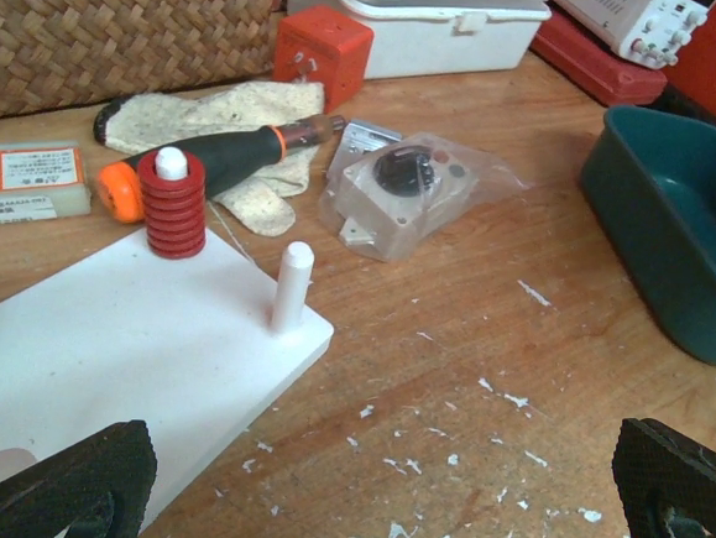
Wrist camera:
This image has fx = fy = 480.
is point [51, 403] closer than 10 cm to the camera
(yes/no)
No.

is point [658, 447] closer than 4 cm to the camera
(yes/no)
No.

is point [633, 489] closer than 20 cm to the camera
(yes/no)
Yes.

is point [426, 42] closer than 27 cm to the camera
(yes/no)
No.

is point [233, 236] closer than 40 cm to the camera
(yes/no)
Yes.

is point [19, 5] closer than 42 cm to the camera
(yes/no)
Yes.

